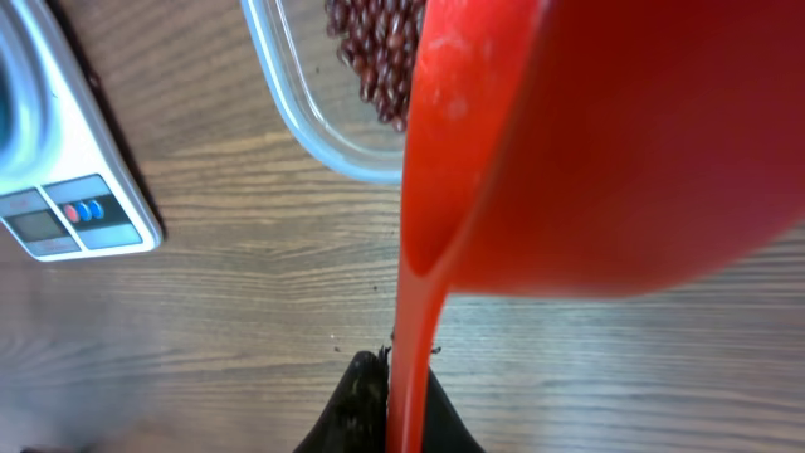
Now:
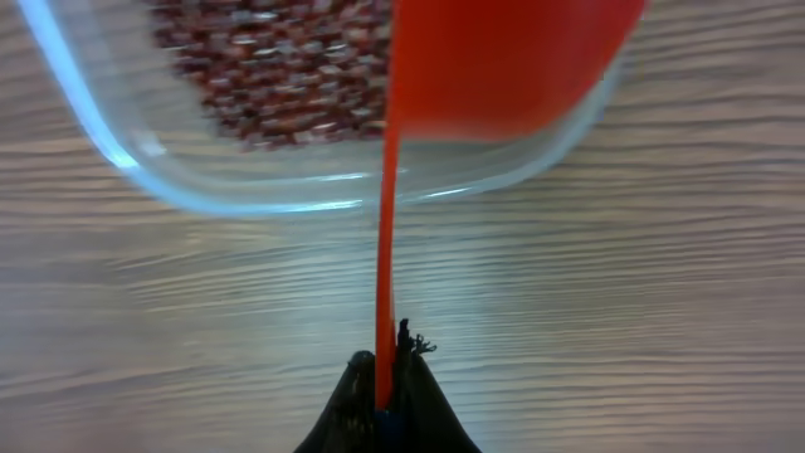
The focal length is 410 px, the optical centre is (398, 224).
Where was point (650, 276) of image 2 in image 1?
out of view
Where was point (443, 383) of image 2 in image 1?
[594, 409]
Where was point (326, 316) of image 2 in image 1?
[464, 318]
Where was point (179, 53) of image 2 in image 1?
[351, 41]
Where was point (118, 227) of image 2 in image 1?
[281, 219]
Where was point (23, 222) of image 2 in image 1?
[210, 214]
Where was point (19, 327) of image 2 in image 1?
[198, 308]
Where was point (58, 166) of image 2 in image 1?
[240, 164]
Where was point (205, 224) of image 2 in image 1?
[354, 217]
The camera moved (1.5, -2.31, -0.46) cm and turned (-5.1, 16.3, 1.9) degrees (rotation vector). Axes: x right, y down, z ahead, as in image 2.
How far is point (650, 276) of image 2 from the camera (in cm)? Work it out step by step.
Same point in image 1: out of view, so can't triangulate
Depth by eye ~ 22.2 cm
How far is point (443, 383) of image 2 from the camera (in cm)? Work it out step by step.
Same point in image 1: (594, 409)
Lens distortion: small
Without the rotation = (594, 409) rotated by (5.1, -16.3, -1.9) degrees = (465, 349)
Parallax in y = 349 - 383 = -34 px
Pixels from centre = 349 - 224 = 125 px
Depth = (focal length * move down - pixels from centre * move ahead) / parallax = (410 * (-2.31) - 125 * (-0.46)) / (-34) = (-947.1 - (-57.5)) / (-34) = -889.6 / (-34) = 26.2 cm
